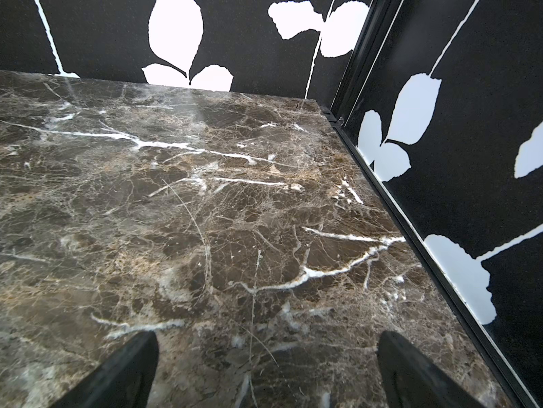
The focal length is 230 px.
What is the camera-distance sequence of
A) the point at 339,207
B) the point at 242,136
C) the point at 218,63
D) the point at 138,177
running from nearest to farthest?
the point at 138,177 → the point at 339,207 → the point at 242,136 → the point at 218,63

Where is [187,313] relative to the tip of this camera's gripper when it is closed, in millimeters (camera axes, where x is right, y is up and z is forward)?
(-58, -21, 66)

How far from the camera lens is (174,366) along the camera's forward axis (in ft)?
0.46

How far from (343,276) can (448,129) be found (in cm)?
22.8

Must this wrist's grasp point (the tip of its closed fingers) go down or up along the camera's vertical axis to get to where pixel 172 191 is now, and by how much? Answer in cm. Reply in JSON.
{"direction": "up", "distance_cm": 6.4}

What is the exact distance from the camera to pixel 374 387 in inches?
6.15

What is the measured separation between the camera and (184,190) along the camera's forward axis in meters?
0.23

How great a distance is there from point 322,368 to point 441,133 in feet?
0.98

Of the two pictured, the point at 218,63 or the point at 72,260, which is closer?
the point at 72,260

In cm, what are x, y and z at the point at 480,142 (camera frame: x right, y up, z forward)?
(22.9, 6.2, 26.0)

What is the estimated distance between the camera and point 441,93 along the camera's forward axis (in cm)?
29.8

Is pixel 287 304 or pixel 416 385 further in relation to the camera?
pixel 287 304

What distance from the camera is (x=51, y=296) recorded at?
0.489ft

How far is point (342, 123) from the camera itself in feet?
1.54

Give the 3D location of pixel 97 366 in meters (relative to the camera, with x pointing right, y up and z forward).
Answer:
(-0.105, -0.091, 0.132)

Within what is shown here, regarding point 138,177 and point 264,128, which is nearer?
point 138,177

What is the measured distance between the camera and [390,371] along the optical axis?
85 millimetres

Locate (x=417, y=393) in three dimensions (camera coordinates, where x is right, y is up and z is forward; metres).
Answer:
(0.045, -0.055, 0.071)

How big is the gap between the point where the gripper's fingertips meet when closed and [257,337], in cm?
7.6

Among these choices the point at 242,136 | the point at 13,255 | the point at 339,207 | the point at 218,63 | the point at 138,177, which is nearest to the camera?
the point at 13,255

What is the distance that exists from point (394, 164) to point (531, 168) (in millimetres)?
155

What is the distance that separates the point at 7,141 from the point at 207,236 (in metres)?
0.23

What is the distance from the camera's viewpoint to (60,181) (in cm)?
20.8

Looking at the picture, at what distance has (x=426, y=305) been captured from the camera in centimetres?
20.6

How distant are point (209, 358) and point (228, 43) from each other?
0.38 m

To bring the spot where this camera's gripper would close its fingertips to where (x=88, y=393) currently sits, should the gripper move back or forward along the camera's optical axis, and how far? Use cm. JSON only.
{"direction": "back", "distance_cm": 3.4}

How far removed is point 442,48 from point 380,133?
12.4cm
